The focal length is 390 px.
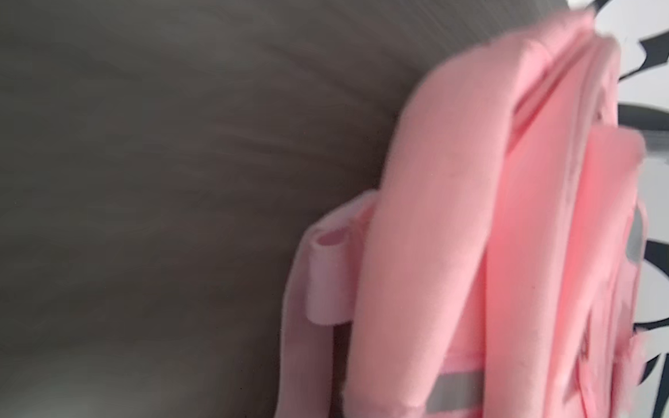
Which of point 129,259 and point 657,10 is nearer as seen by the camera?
point 129,259

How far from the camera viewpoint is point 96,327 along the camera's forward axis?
0.086m

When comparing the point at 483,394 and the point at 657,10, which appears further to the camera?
the point at 657,10

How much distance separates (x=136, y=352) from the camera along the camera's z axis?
0.304 feet

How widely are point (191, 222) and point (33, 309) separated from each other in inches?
1.34

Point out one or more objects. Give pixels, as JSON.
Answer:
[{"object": "shoulder strap", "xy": [432, 249]}]

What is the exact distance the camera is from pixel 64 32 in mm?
79

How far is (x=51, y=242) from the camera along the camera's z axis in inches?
3.17

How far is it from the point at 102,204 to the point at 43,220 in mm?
10

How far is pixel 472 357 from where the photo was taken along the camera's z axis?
0.085 m

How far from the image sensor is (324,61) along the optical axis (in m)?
0.123

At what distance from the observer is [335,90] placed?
0.418 feet

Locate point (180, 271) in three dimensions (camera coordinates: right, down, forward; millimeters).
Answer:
(-37, 15, 98)

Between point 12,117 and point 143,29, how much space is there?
0.029 meters

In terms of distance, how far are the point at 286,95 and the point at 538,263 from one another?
0.079m

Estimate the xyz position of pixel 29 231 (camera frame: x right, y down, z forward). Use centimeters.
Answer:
(-5.7, 0.4, 7.8)

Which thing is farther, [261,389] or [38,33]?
[261,389]

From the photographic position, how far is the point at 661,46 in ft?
1.279
